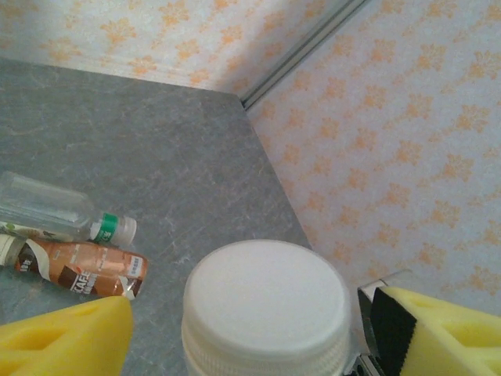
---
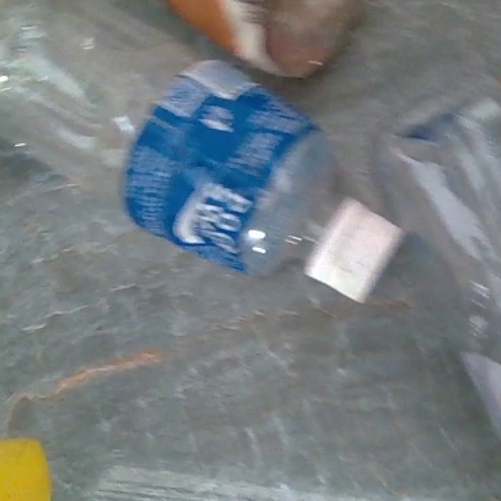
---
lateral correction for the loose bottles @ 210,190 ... Left by 3.1 cm
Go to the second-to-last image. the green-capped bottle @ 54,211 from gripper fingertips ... 34.3 cm
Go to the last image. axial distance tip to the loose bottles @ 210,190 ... 8.9 cm
